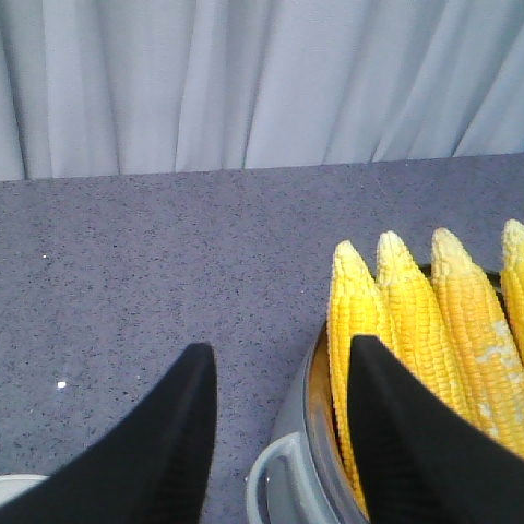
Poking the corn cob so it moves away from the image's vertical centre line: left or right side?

left

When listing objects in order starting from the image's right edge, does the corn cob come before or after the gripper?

before

